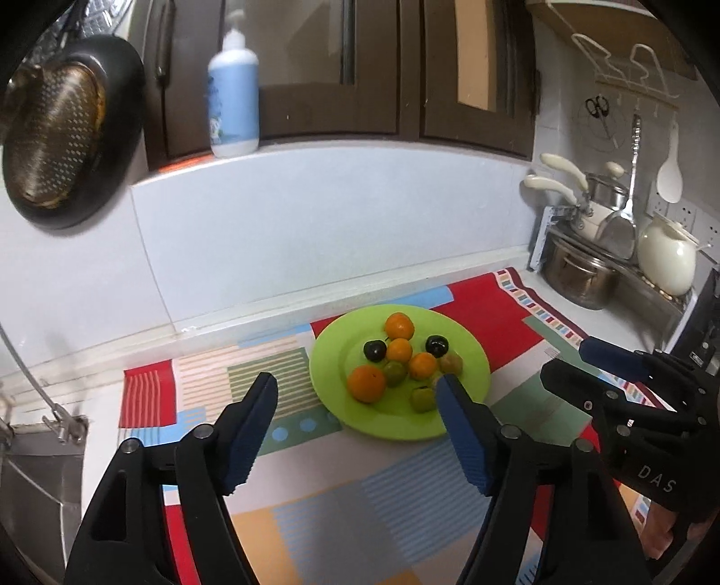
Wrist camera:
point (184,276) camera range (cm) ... 28.7
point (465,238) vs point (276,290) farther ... point (465,238)
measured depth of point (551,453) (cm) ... 6.1
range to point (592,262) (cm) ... 39.0
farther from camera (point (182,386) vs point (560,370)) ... point (182,386)
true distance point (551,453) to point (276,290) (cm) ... 34.5
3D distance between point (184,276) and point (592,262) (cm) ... 67.9
